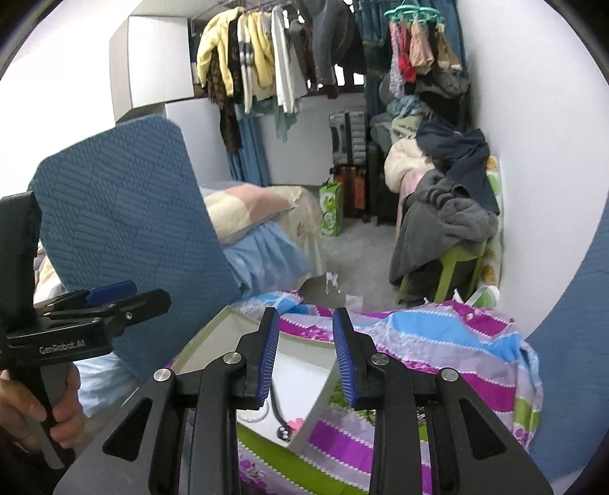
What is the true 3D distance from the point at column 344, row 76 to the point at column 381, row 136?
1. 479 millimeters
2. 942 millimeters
1.
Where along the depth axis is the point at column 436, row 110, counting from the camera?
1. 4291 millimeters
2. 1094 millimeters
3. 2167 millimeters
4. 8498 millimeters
2.
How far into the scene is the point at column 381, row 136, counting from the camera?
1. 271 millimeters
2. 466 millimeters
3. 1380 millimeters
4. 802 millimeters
3.
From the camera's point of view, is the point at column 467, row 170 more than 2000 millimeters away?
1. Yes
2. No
2.
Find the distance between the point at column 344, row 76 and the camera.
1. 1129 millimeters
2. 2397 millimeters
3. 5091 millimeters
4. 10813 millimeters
1.
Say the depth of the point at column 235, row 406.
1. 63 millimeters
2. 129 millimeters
1.
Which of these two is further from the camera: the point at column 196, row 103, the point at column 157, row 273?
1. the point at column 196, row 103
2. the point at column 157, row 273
1.
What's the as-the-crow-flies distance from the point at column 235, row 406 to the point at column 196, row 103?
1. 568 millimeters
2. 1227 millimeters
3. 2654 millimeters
3.
